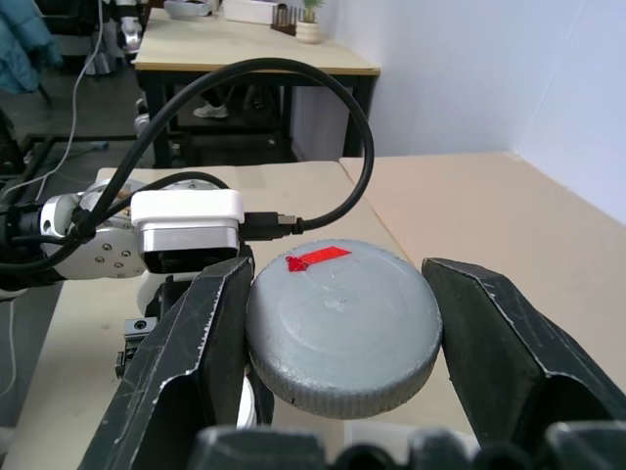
how wide the grey lid is? Give it in millimetres.
Answer: approximately 43 mm
